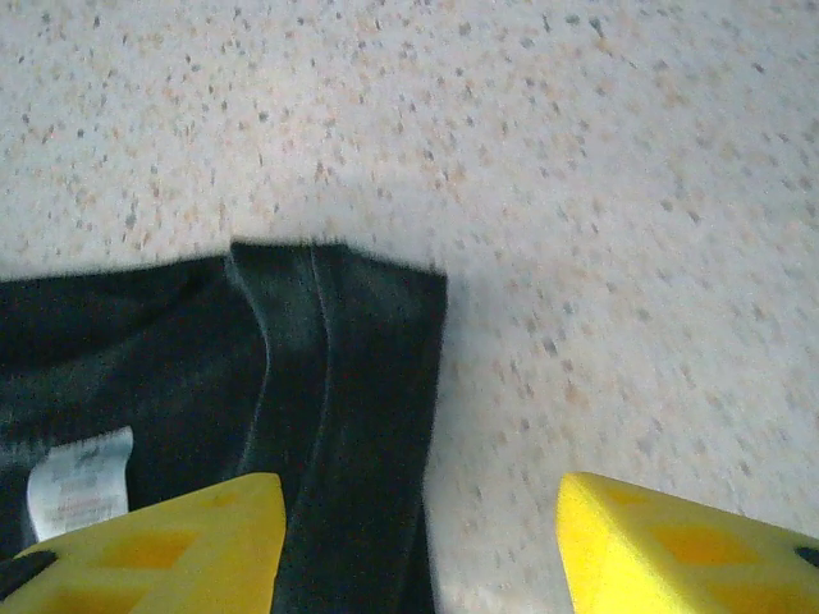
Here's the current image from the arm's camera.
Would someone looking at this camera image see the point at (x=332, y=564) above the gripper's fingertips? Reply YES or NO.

NO.

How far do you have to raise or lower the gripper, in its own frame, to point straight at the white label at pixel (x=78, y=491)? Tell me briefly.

Shift 0.041 m down.

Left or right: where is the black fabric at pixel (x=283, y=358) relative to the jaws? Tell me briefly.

Confirmed: left.

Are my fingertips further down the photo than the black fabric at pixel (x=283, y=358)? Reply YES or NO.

YES.

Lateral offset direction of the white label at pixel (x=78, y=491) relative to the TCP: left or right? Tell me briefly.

Left.

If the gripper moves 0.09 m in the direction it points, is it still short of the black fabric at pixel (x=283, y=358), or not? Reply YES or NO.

NO

